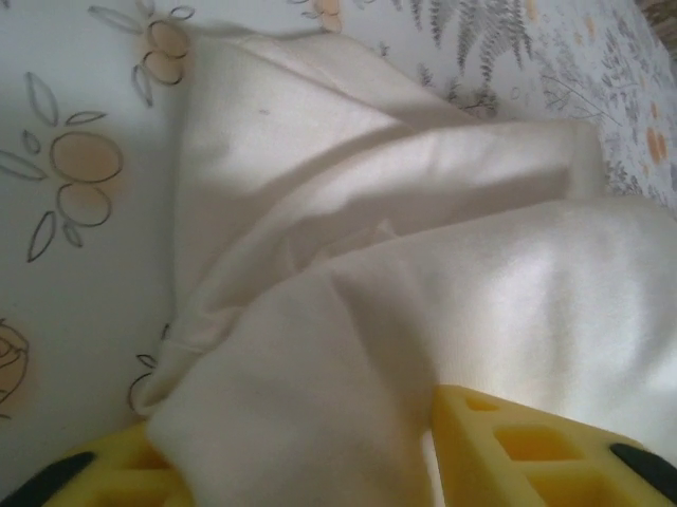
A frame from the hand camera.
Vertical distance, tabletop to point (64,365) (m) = 0.000
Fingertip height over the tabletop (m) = 0.021
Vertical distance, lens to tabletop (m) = 0.095
